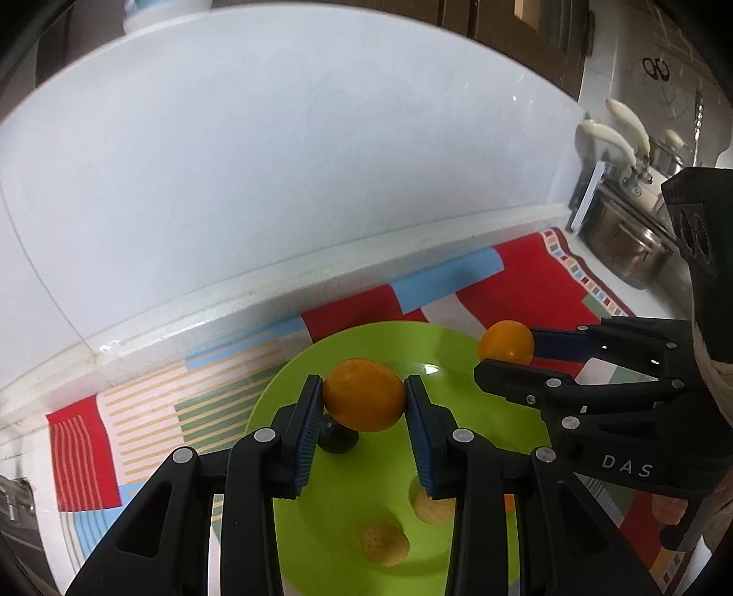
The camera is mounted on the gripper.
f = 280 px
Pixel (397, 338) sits 22 cm from the camera.
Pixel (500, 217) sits 31 cm from the camera.
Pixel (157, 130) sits 10 cm from the camera.
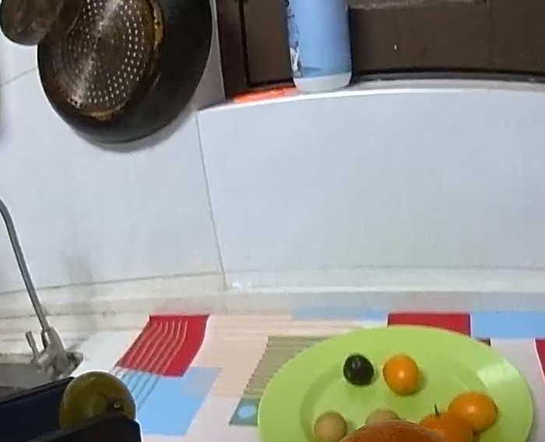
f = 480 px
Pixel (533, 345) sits 40 cm from the camera.
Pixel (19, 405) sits 14 cm from the camera.
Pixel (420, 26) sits 47 cm from the camera.
